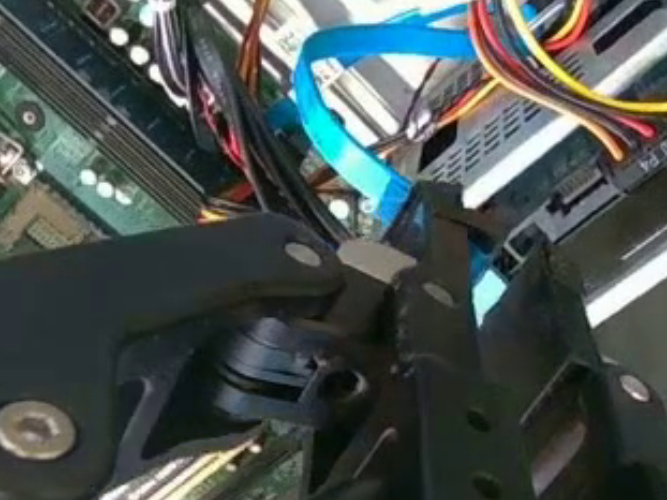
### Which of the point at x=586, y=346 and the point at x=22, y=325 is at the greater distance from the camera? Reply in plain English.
The point at x=586, y=346 lies farther out.

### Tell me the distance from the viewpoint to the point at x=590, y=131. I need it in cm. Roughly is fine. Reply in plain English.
Somewhere near 19 cm.

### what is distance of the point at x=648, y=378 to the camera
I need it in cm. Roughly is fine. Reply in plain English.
The point at x=648, y=378 sits about 26 cm away.

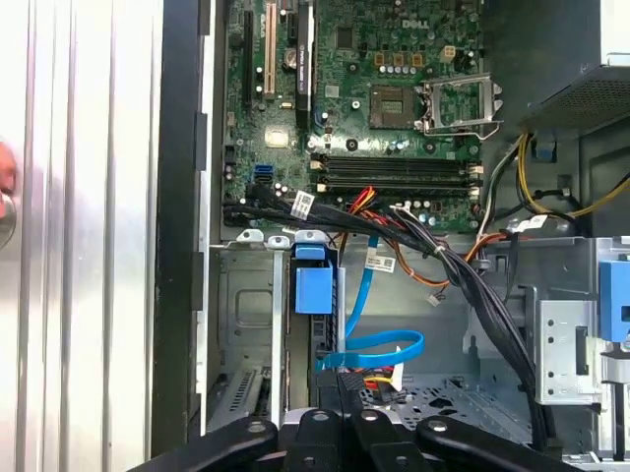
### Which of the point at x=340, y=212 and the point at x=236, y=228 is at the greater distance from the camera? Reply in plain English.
The point at x=236, y=228 lies farther out.

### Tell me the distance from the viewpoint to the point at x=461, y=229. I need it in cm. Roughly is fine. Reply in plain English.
Somewhere near 38 cm.

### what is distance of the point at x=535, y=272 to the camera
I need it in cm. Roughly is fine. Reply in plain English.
The point at x=535, y=272 sits about 29 cm away.

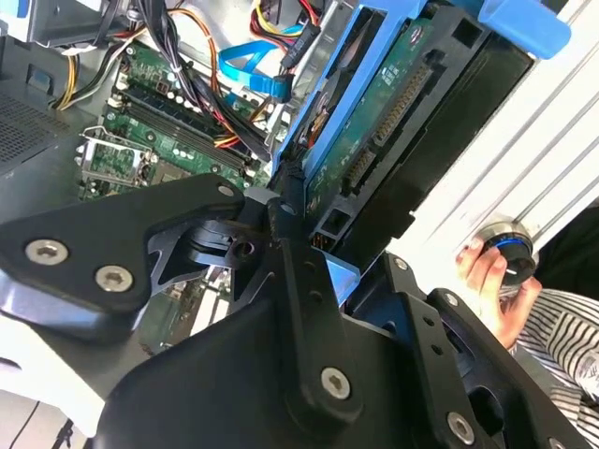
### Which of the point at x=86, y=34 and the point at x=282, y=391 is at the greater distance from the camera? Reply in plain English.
The point at x=86, y=34 lies farther out.

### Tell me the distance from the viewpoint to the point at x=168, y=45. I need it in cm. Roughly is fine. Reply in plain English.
Somewhere near 29 cm.

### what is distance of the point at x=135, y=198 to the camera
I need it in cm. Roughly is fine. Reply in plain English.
The point at x=135, y=198 sits about 9 cm away.

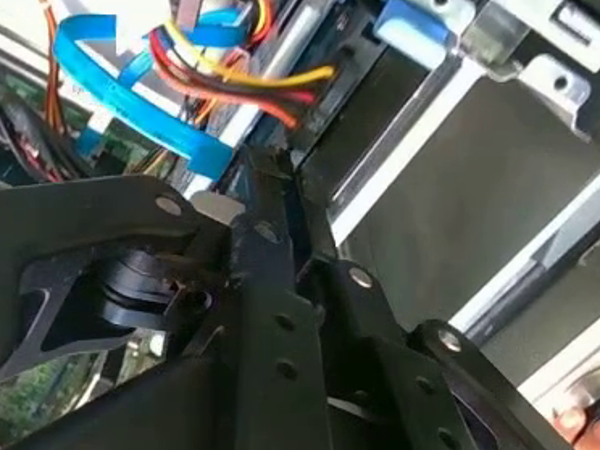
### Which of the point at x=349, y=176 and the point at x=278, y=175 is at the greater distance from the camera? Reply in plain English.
The point at x=349, y=176 lies farther out.

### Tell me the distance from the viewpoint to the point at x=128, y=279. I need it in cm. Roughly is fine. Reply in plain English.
Somewhere near 11 cm.

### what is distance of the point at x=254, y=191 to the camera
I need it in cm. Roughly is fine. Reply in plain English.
The point at x=254, y=191 sits about 14 cm away.

